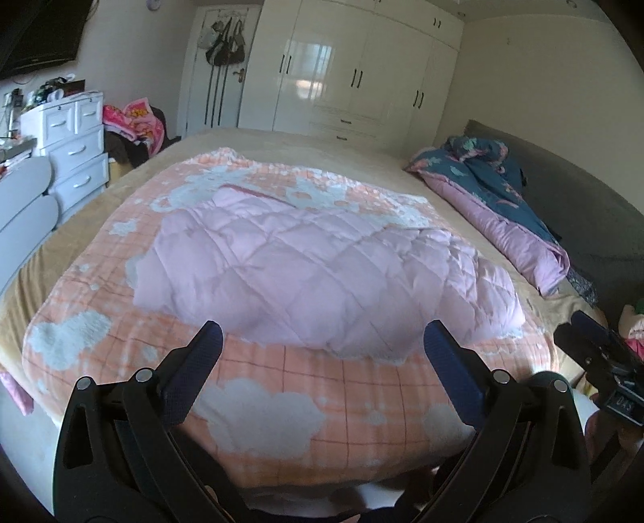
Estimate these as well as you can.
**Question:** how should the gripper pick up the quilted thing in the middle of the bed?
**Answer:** pinch a loose edge of the fabric and lift it gently so it doesn't drag the cover underneath.

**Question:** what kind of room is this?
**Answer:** it looks like a bedroom with a big bed in the middle.

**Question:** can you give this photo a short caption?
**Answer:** robot grippers at a bedside

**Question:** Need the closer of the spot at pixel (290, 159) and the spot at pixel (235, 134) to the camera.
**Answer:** the spot at pixel (290, 159)

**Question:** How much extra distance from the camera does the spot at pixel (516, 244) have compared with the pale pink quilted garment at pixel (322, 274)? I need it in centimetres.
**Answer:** 43.9 cm

